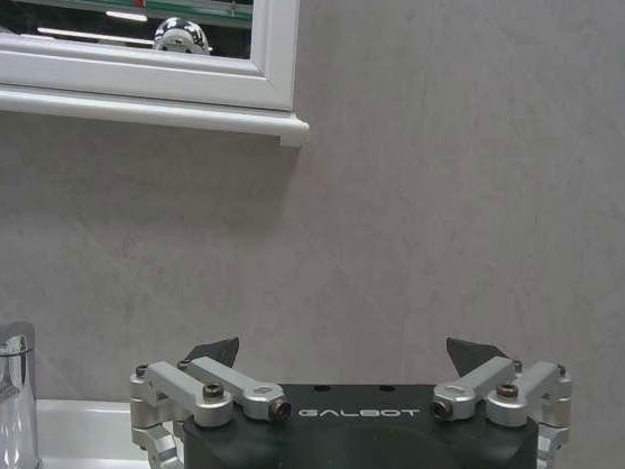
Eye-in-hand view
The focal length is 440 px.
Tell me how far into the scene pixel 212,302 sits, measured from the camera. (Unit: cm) 59.8cm
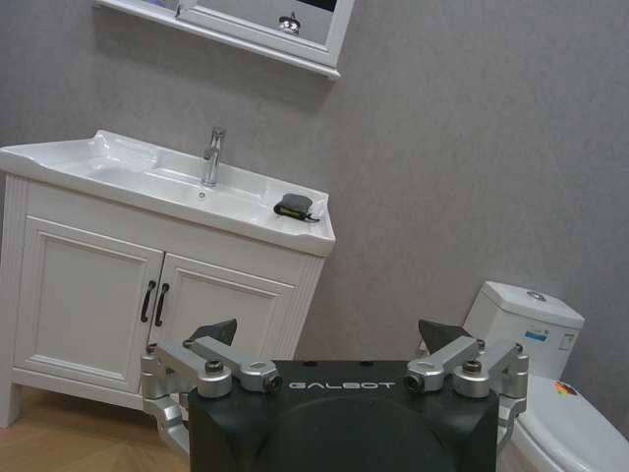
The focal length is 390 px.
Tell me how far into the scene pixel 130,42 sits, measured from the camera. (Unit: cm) 122.2cm
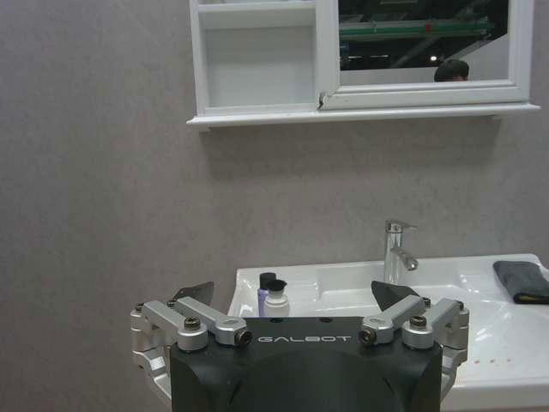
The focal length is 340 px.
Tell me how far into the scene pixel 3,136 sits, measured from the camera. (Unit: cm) 84.0cm
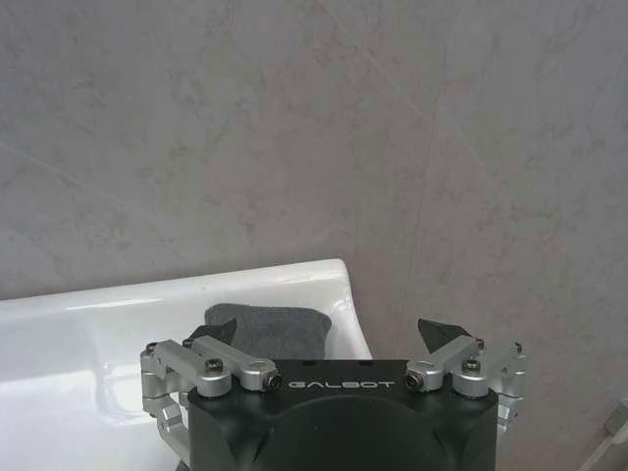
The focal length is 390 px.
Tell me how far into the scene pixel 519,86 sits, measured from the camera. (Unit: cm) 30.8cm
